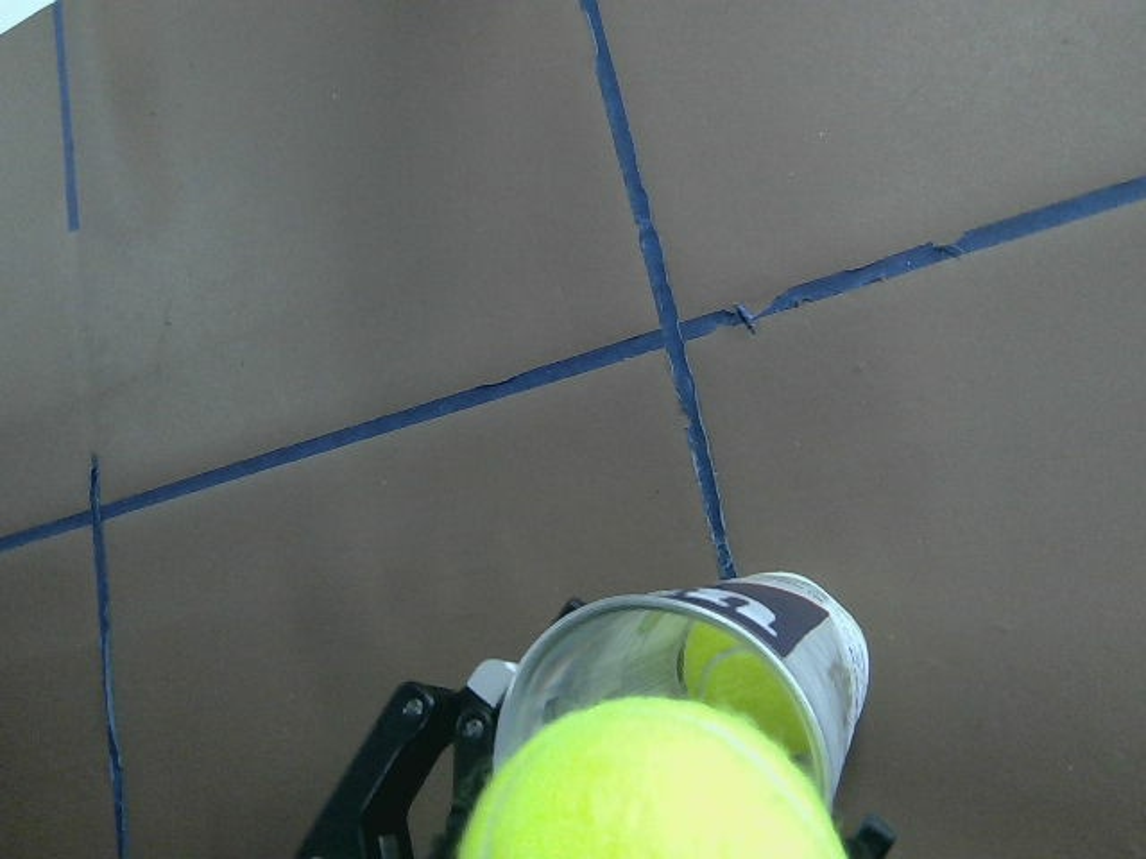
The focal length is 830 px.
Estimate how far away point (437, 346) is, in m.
0.47
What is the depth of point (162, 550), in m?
0.53
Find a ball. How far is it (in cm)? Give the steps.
Pixel: (631, 777)
Opposite edges: (495, 778), (806, 778)
Apparent size = 806 - 495 = 311 px
Physical size ~ 6.0 cm
Depth = focal length * physical size / apparent size = 830 * 6.0 / 311 = 16.0 cm
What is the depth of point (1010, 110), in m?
0.37
